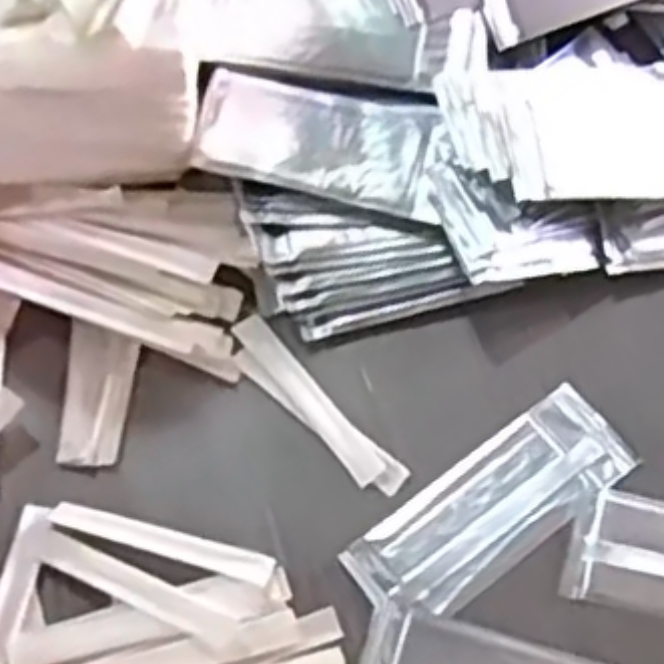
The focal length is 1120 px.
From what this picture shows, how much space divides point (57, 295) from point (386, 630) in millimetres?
198

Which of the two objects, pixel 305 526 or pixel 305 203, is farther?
pixel 305 203

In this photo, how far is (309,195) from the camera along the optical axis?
50.0 cm

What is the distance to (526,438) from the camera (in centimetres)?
46.5

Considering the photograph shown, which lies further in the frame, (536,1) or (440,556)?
(536,1)

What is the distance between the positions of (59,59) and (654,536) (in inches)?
11.70

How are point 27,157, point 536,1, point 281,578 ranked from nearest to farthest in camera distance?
point 281,578 < point 27,157 < point 536,1

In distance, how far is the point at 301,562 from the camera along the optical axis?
44.2cm

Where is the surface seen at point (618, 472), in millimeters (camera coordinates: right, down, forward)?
(120, 59, 456)

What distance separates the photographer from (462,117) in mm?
492

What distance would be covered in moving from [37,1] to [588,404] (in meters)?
0.270

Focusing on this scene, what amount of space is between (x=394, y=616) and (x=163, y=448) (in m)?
0.119

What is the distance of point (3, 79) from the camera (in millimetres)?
443

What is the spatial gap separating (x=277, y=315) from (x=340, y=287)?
2.9cm

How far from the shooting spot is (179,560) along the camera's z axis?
1.429ft

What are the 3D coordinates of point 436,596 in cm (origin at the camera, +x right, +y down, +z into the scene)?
(4.1, 10.4, 43.4)

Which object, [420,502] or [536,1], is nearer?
[420,502]

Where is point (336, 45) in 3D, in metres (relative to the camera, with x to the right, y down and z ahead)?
(0.003, -0.129, 0.524)

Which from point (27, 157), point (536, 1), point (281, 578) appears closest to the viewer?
point (281, 578)

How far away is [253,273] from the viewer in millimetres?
499

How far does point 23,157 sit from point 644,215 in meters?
0.265

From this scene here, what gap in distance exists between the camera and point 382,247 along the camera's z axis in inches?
19.43

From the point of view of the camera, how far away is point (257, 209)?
1.644ft
